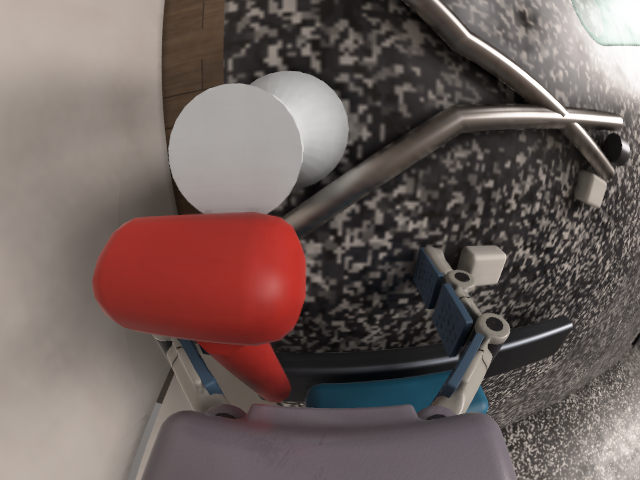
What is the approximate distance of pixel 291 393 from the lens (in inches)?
5.55

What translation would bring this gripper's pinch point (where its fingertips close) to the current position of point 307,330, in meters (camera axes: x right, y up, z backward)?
(-0.014, -0.045, -0.024)

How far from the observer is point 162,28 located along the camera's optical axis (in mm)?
695

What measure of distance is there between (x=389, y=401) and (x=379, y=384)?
0.01 m

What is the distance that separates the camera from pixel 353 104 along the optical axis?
10.3 cm

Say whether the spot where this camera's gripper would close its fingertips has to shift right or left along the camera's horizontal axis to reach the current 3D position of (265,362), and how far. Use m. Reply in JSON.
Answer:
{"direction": "left", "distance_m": 0.021}

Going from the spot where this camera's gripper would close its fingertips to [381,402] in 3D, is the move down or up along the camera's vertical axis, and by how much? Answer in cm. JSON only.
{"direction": "down", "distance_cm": 5.7}

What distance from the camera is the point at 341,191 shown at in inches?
4.24

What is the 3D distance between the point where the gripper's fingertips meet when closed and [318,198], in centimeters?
4.4

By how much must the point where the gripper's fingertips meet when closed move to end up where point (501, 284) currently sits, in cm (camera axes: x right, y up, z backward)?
(12.4, -1.7, -1.2)

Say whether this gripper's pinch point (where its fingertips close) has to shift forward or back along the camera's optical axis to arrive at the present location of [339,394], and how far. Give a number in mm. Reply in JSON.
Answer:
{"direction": "back", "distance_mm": 38}

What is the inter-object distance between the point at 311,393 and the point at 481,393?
0.272ft

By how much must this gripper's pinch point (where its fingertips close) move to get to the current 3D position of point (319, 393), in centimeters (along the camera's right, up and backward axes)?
(-0.6, -5.4, 3.7)

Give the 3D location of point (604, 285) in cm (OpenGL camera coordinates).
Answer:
(33.4, -5.3, -16.5)

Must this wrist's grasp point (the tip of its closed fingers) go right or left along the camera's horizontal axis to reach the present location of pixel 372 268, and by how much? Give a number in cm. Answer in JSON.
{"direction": "right", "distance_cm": 2.4}

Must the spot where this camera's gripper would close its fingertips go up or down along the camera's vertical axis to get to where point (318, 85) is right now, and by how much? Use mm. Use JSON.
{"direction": "up", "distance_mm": 76}

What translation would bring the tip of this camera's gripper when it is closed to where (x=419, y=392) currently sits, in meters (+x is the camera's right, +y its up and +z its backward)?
(0.040, -0.055, 0.041)

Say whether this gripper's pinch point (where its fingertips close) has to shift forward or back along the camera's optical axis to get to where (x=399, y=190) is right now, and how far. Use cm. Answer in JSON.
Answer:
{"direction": "back", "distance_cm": 1.8}

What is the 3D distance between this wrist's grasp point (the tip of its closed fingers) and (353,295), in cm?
2.5
